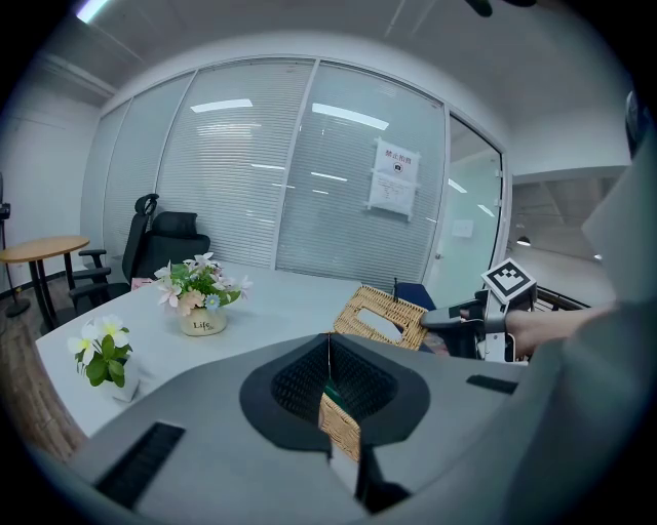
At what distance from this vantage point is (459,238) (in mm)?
1686

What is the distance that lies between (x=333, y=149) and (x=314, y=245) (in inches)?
25.16

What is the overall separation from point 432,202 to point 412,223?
0.252 meters

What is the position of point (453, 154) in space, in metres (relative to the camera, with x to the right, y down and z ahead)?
(1.799, -1.507, 1.579)

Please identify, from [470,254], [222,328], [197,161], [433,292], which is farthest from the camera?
[433,292]

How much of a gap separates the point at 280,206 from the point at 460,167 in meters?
2.452

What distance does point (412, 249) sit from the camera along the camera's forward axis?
1.042 m

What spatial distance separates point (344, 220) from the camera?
0.960m

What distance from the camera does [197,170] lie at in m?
0.790

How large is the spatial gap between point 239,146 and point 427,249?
151.2cm

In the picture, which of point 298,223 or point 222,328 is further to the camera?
point 298,223

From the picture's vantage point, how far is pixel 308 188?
2.962 feet

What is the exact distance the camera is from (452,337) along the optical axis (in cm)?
20.1

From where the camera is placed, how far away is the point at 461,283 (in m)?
1.626

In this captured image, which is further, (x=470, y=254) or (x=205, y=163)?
(x=470, y=254)

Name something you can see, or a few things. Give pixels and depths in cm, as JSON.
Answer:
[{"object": "lid", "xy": [386, 314], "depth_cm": 29.4}]

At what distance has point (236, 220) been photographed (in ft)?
2.903

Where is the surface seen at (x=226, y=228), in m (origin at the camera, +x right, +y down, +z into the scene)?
(-0.646, -0.204, 0.885)
